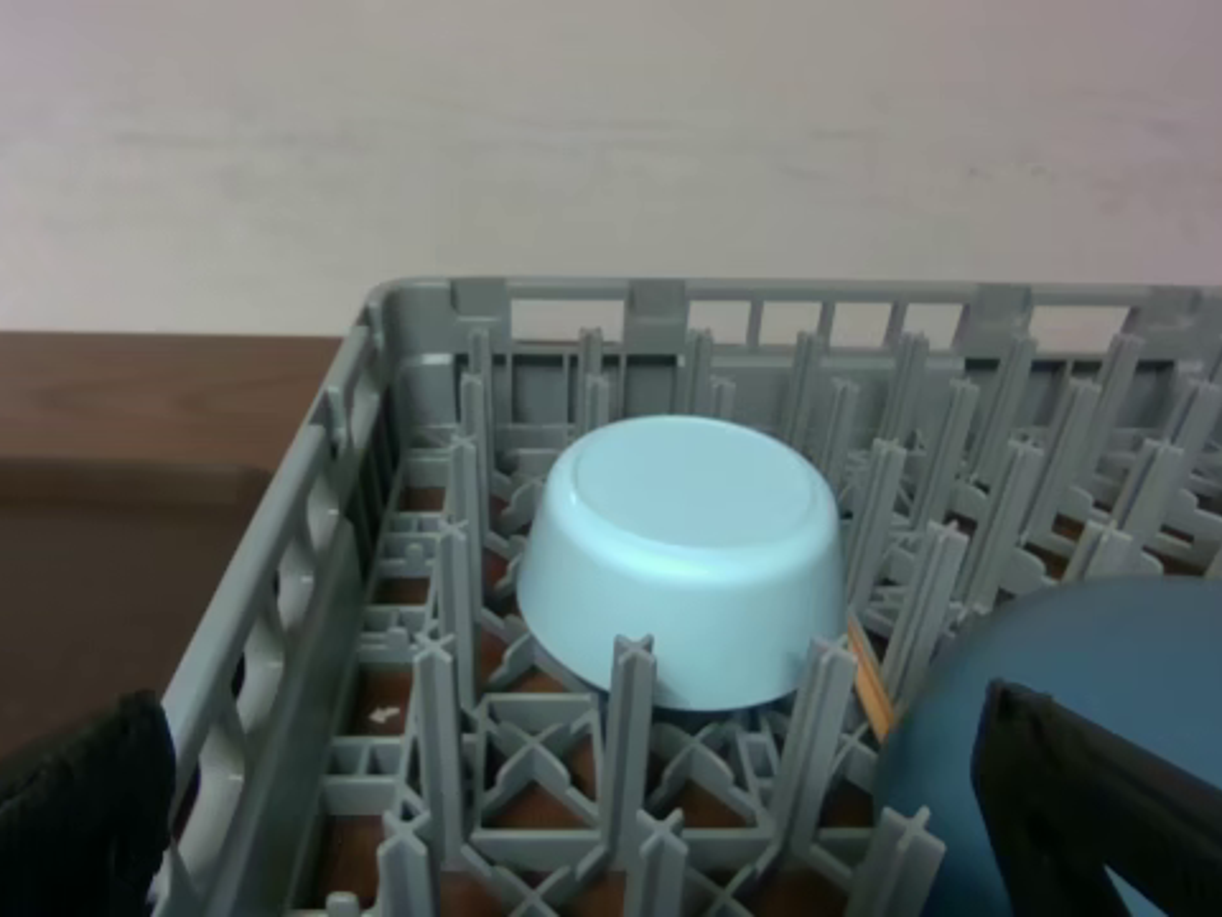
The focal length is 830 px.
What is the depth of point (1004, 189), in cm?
55.7
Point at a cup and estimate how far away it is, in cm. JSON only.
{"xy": [691, 561], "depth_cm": 24.3}
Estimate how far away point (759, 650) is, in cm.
24.9
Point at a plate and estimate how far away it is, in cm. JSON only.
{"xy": [1200, 668], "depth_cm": 20.6}
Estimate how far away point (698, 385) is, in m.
0.454
